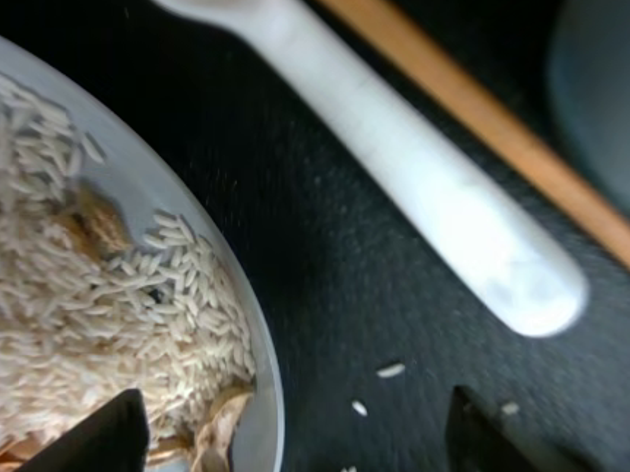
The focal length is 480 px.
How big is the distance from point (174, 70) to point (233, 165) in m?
0.024

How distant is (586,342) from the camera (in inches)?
5.09

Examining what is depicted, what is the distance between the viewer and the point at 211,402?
0.124 metres

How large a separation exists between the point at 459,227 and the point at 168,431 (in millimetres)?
92

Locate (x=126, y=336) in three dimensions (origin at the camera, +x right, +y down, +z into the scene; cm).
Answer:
(-4.6, 2.5, 11.4)

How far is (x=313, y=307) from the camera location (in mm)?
123

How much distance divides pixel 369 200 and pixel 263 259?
0.097 feet

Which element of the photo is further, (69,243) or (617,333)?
(617,333)

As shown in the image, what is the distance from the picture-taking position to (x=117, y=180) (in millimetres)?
108

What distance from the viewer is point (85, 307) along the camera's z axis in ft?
0.358

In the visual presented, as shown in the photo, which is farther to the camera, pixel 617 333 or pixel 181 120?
pixel 617 333

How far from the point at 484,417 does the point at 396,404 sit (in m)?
0.059

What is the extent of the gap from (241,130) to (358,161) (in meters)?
0.027

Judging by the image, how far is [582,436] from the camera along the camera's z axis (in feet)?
0.460

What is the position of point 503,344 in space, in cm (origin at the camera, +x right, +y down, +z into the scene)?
(5.1, 2.9, 12.9)

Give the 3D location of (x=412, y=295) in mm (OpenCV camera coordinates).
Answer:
(25, 16, 123)

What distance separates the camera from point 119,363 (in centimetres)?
11.3

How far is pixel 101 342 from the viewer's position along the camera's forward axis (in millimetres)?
112

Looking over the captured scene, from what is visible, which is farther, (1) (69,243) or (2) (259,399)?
(2) (259,399)

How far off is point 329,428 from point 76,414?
68 mm

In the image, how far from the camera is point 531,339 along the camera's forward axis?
12.8 cm
